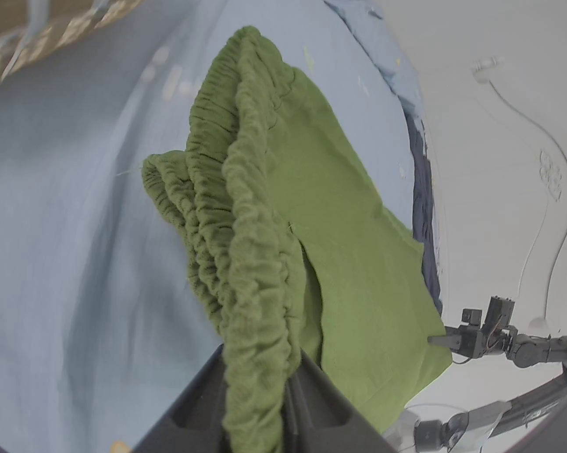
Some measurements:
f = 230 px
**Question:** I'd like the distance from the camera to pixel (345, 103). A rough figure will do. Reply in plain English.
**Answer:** Pixel (345, 103) sits 327mm from the camera.

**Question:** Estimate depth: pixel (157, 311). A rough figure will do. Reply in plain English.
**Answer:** Measured from the camera, pixel (157, 311) is 107mm away.

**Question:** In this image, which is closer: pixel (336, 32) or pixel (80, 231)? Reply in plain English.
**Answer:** In the depth comparison of pixel (336, 32) and pixel (80, 231), the closer one is pixel (80, 231).

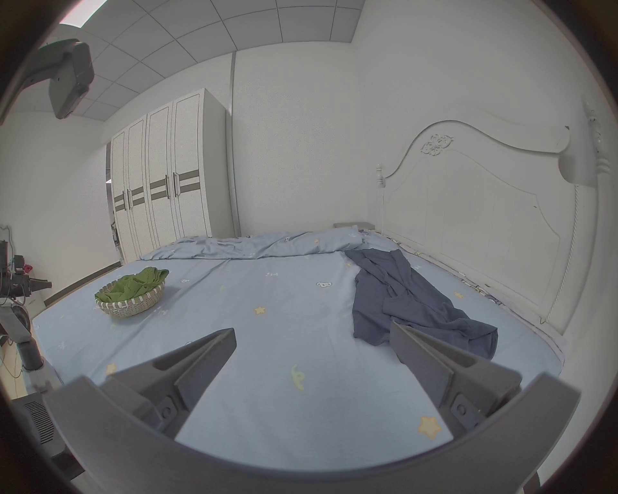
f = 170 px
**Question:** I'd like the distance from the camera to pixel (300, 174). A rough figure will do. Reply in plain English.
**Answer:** Pixel (300, 174) sits 1779mm from the camera.

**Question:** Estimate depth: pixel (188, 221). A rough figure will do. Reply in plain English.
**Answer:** Measured from the camera, pixel (188, 221) is 1414mm away.

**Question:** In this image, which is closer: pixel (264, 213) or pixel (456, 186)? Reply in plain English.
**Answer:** In the depth comparison of pixel (264, 213) and pixel (456, 186), the closer one is pixel (456, 186).

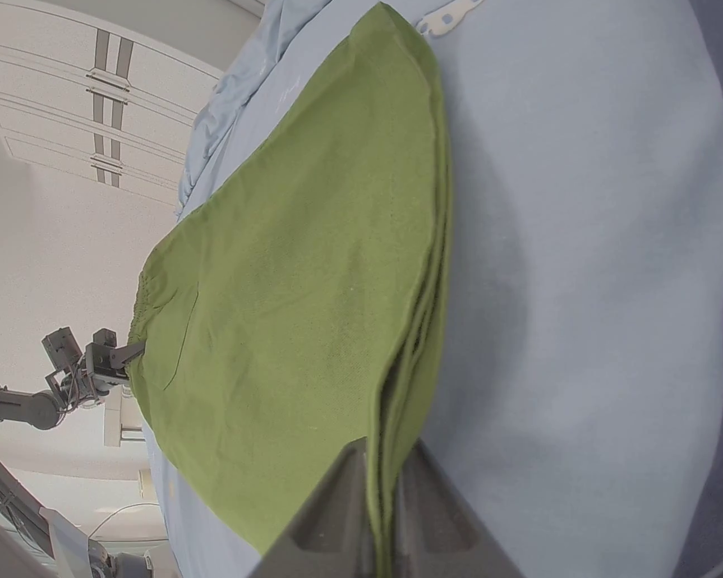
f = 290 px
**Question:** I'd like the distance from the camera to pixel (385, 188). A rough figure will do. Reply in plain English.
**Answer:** Pixel (385, 188) sits 104mm from the camera.

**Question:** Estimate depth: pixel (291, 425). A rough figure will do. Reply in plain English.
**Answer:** Measured from the camera, pixel (291, 425) is 110mm away.

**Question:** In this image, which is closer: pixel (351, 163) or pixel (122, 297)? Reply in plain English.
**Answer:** In the depth comparison of pixel (351, 163) and pixel (122, 297), the closer one is pixel (351, 163).

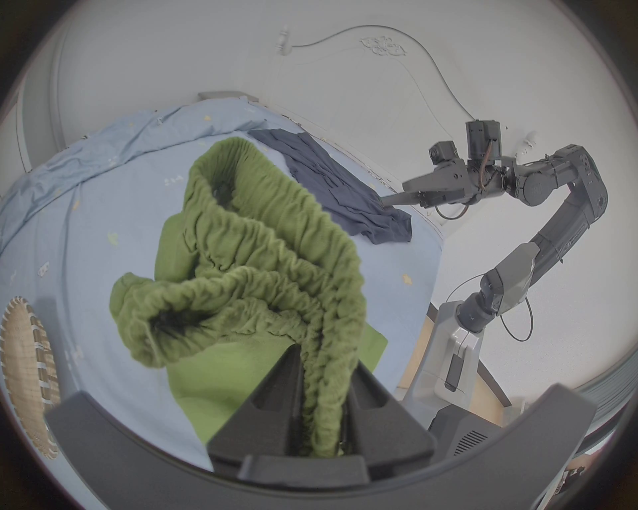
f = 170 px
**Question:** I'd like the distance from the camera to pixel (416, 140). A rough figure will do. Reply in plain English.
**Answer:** Pixel (416, 140) sits 577mm from the camera.

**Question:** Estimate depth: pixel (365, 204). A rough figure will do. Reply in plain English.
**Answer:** Measured from the camera, pixel (365, 204) is 524mm away.

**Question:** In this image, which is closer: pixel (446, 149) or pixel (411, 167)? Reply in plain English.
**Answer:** In the depth comparison of pixel (446, 149) and pixel (411, 167), the closer one is pixel (446, 149).

